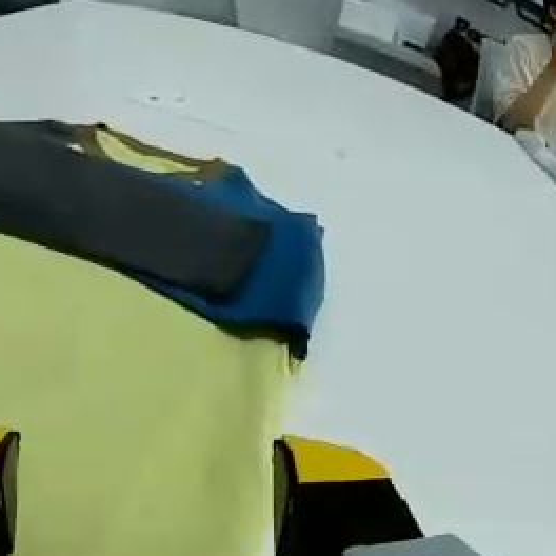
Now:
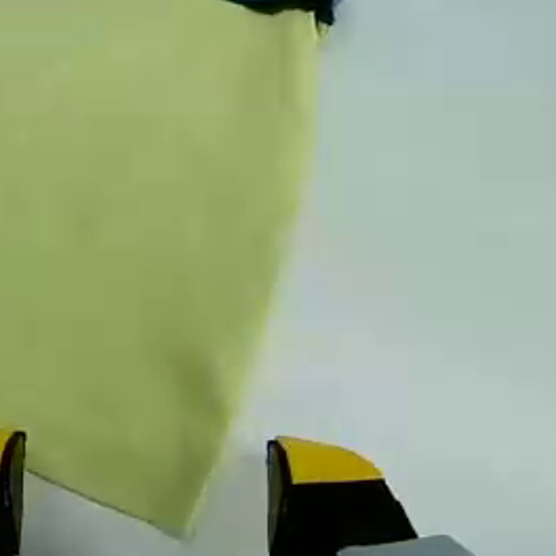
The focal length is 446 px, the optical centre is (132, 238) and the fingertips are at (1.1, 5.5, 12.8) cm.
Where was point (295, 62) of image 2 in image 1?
[263, 413]
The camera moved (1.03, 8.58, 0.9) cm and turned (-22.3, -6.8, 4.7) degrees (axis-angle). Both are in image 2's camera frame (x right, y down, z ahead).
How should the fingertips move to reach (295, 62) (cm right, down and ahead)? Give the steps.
In image 1: (263, 413)
Lens distortion: too large to triangulate
Estimated depth ≈ 19.8 cm
Right of the camera ≈ 8.1 cm
Down from the camera ≈ -8.7 cm
Offset = (right, down, depth) − fingertips = (8.1, -8.7, 19.8) − (1.1, 5.5, 12.8) = (7.0, -14.2, 7.0) cm
If I closed now, would that point be between the fingertips? no
